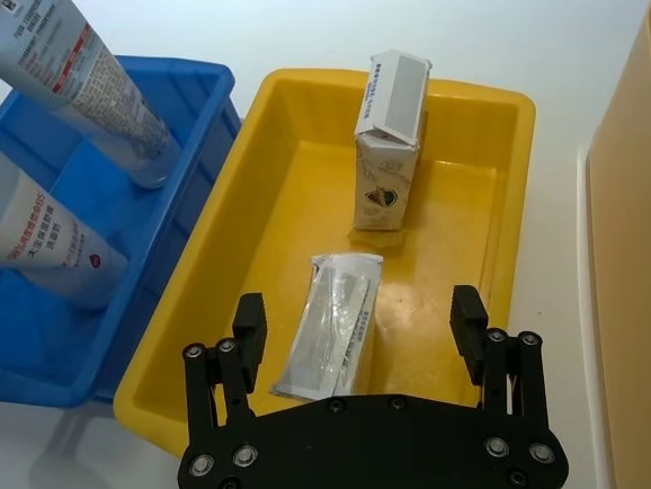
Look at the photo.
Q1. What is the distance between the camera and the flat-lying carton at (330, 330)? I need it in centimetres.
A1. 18.7 cm from the camera.

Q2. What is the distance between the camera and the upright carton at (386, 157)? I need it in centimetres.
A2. 22.9 cm from the camera.

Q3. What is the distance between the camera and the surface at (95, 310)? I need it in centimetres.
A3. 32.4 cm from the camera.

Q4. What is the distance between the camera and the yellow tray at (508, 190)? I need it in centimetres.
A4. 24.0 cm from the camera.

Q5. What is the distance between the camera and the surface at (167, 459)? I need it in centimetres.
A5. 27.9 cm from the camera.

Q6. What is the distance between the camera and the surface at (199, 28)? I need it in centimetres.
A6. 45.4 cm from the camera.

